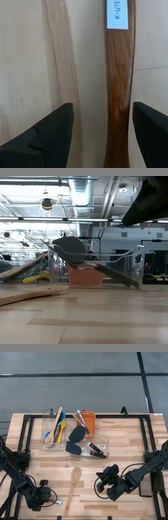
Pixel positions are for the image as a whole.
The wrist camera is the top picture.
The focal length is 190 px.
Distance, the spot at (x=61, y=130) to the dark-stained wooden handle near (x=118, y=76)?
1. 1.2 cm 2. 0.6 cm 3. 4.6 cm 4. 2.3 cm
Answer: 3.
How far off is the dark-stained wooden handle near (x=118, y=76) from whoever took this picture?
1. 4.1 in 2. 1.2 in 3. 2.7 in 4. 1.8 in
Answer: 1.
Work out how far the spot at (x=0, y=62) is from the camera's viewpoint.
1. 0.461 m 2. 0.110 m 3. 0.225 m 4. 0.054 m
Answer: 2.
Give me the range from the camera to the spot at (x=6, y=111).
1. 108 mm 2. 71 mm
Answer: 1.
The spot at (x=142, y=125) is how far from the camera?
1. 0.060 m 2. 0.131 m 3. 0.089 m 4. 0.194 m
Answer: 3.
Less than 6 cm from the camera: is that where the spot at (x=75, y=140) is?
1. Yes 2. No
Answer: 2.
